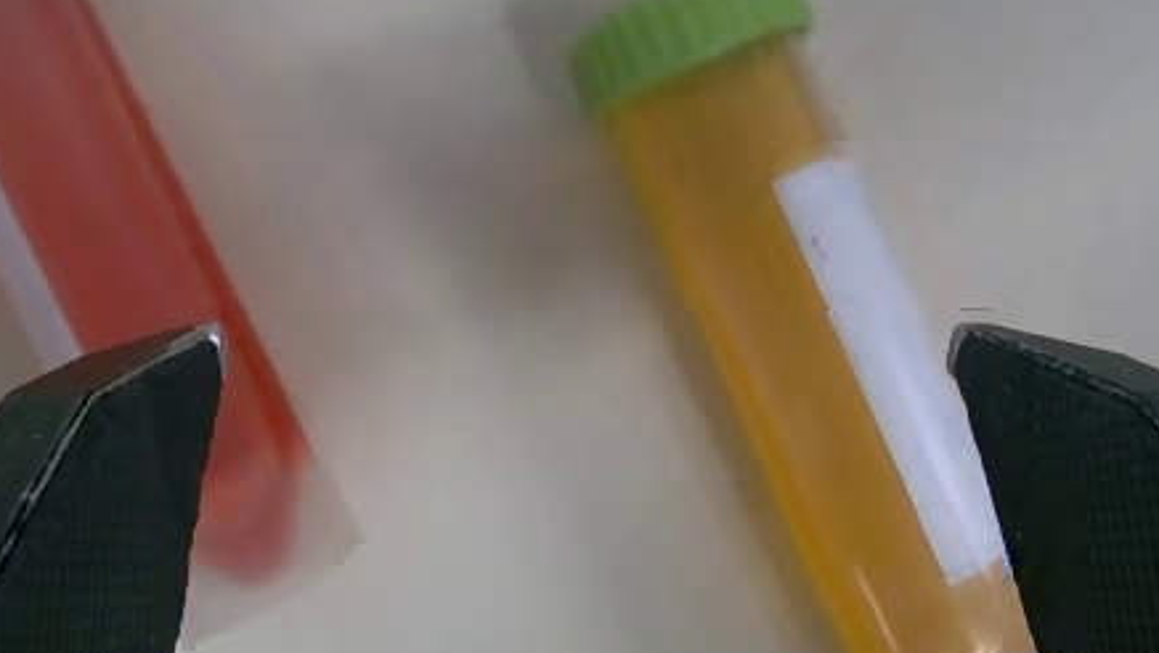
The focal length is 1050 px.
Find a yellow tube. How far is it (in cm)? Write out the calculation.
Pixel: (815, 426)
Edge pixels: (737, 419), (929, 344)
Size in pixels = √((929 − 737)² + (419 − 344)²) = 206 px
Physical size ≈ 2.8 cm
Distance = focal length × physical size / size in pixels = 1050 × 2.8 / 206 = 14.3 cm
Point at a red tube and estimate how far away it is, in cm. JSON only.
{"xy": [70, 272], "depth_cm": 14.2}
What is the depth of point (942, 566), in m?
0.139
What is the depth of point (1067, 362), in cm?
8.3
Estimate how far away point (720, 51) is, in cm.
14.3
